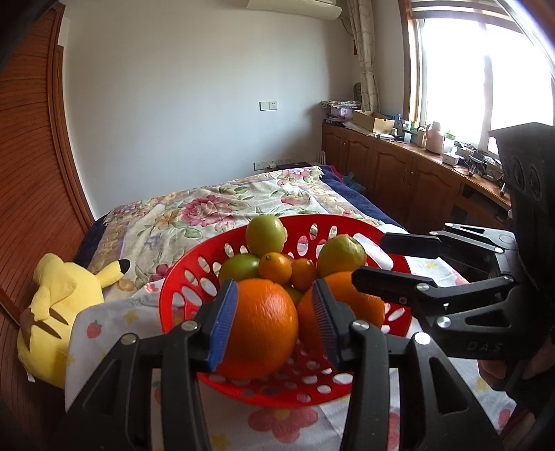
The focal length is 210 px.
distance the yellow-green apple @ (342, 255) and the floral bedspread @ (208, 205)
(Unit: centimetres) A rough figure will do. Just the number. 97
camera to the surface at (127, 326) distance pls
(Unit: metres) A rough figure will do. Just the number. 0.23
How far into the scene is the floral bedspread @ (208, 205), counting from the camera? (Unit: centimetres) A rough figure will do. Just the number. 107
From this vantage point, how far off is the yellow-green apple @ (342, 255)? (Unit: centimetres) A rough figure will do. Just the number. 22
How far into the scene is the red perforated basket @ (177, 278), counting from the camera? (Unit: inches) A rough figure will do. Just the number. 8
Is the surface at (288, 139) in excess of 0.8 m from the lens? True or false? true
